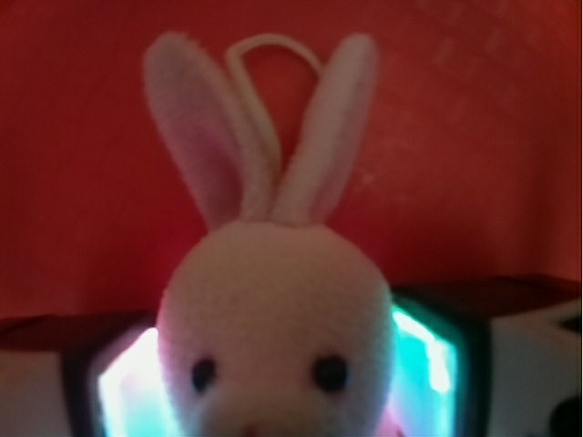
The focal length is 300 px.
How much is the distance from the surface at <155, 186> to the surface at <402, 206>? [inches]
2.3 in

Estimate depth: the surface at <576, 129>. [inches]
2.5 in

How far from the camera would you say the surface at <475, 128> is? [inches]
2.6 in

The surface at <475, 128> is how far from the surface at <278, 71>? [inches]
1.8 in

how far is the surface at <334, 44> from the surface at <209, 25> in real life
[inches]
1.1 in

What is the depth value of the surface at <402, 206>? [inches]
2.8 in

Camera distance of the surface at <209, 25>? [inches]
2.5 in

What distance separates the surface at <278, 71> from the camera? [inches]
2.5 in

